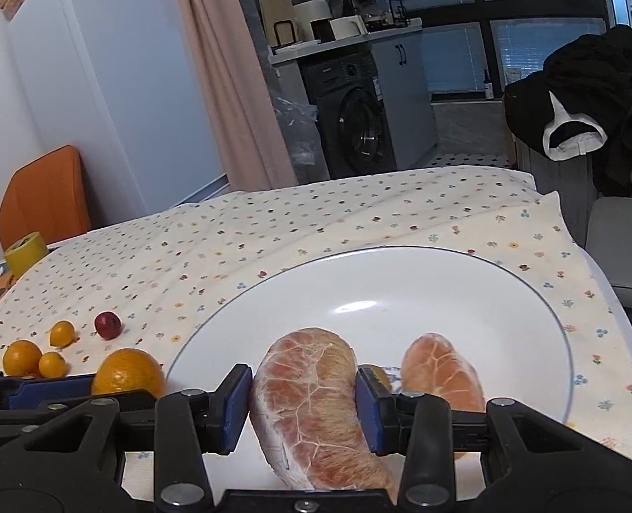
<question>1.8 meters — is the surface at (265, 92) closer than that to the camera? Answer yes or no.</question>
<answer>Yes</answer>
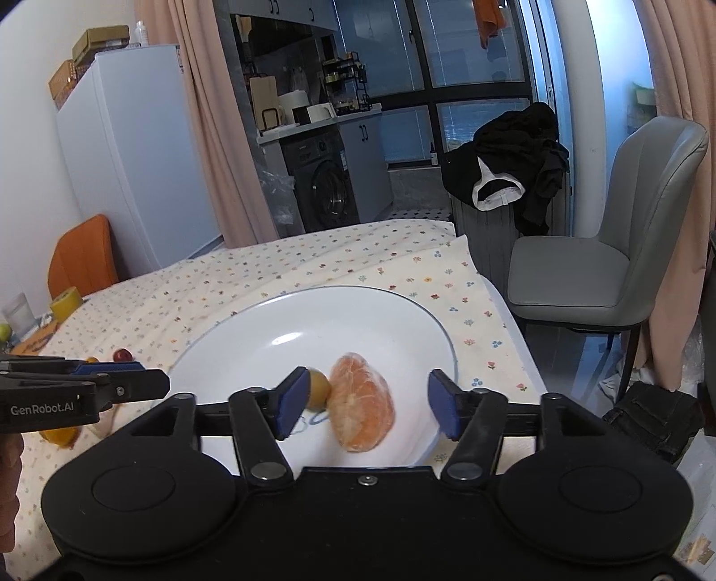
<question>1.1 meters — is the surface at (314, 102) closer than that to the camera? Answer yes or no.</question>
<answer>No</answer>
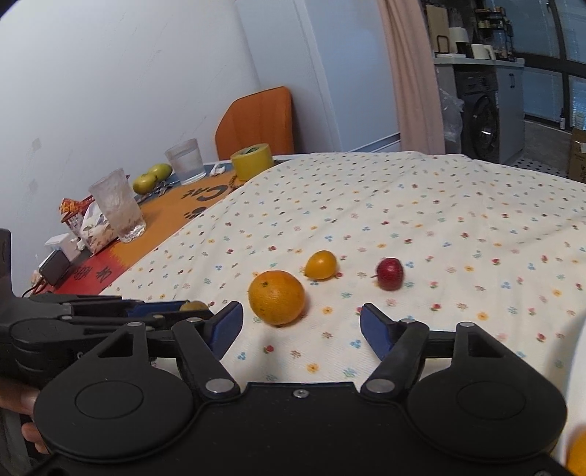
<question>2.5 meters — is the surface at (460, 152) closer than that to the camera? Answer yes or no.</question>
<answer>Yes</answer>
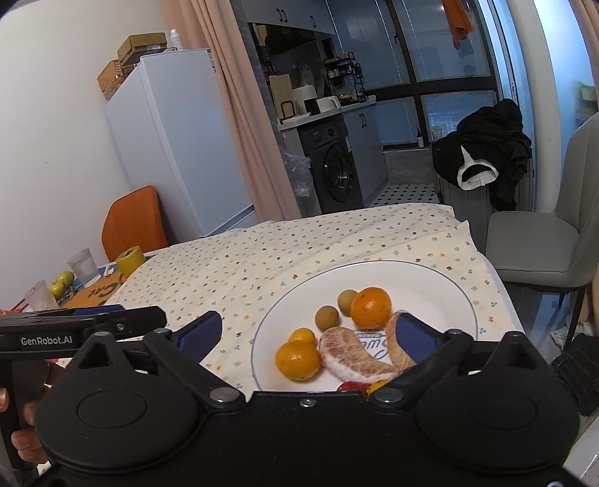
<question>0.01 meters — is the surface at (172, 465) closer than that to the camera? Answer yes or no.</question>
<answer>No</answer>
